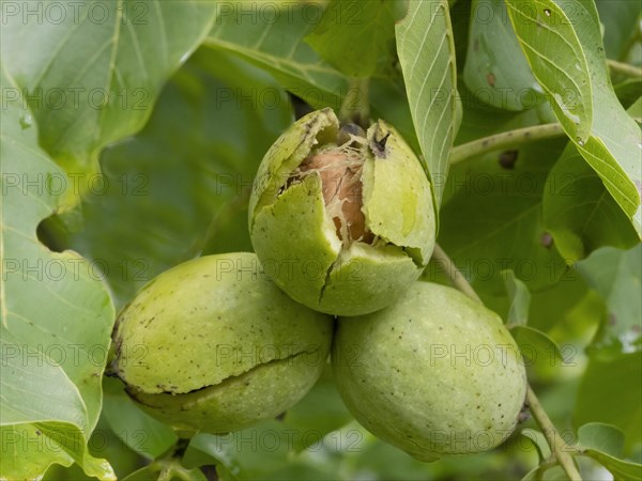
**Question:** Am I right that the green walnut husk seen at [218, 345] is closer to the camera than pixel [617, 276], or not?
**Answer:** Yes

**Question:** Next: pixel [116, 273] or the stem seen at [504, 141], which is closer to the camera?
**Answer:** The stem seen at [504, 141]

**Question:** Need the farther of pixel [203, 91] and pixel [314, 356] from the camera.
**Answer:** Pixel [203, 91]

